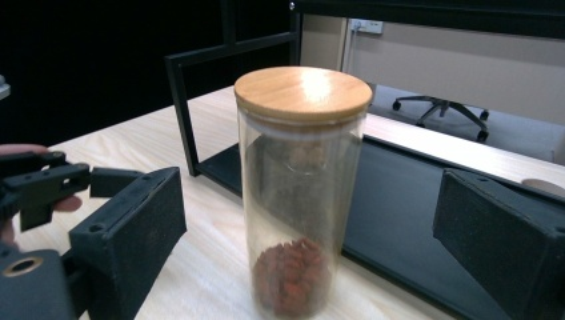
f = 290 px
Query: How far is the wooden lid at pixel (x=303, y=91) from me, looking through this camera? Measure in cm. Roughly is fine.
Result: 14 centimeters
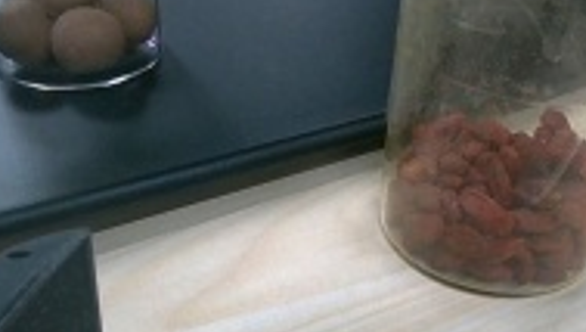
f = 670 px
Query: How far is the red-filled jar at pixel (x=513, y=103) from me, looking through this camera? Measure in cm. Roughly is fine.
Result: 15 centimeters
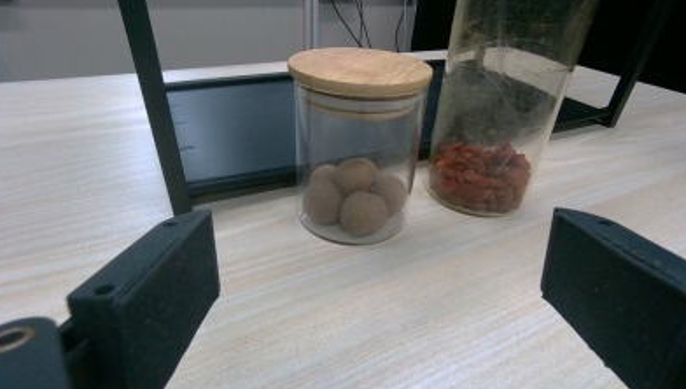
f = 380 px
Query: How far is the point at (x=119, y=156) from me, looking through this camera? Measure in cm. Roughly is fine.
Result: 27 centimeters
